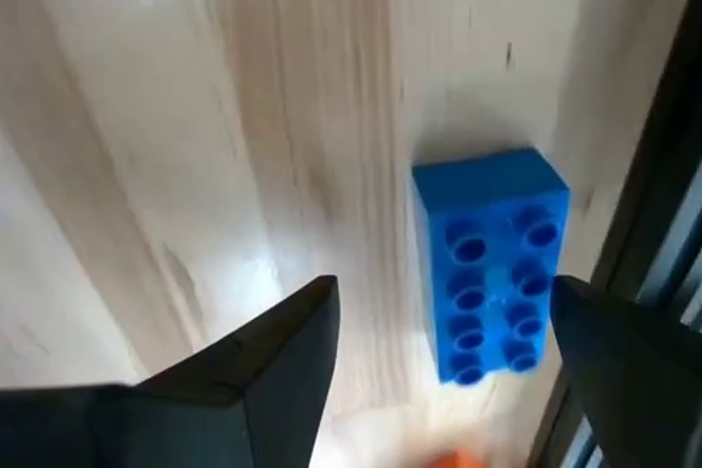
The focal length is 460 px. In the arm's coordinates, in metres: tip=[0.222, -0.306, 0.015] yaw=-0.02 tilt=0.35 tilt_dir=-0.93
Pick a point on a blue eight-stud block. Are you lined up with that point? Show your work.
Blue eight-stud block: pixel (491, 262)
Where the gripper would land: (452, 292)
Gap right in the image ≈ 0.009 m
Gap up in the image ≈ 0.008 m
Image right, in the arm's axes = (cos(yaw), sin(yaw)) = (cos(-0.02), sin(-0.02)) = (1.000, -0.020)
Image up, in the arm's axes = (-sin(yaw), cos(yaw)) = (0.020, 1.000)
Move = gap right * image right + gap up * image up = 0.009 * (1.000, -0.020) + 0.008 * (0.020, 1.000) = (0.009, 0.008) m
New position = tip + move = (0.222, -0.306) + (0.009, 0.008) = (0.231, -0.298) m
Distance to move = sqrt(0.009^2 + 0.008^2) = 0.012 m
Lined up (within 0.02 m)? 0.012 < 0.02, so yes
